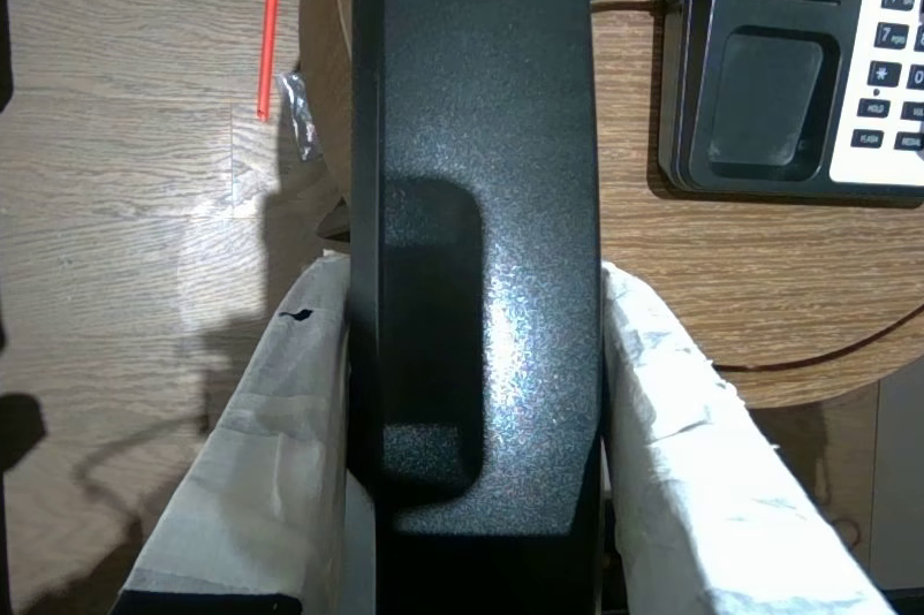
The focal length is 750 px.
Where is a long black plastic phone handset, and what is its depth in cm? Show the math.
Location: (469, 184)
Opposite edges: (348, 300), (598, 297)
Span in the image = √((598 - 348)² + (300 - 297)²) = 250 px
Actual span ≈ 3.3 cm
Distance from the camera = focal length · actual span / span in the image = 750 · 3.3 / 250 = 9.9 cm
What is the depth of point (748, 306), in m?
0.358
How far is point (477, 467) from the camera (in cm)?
9.3
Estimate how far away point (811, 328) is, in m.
0.365
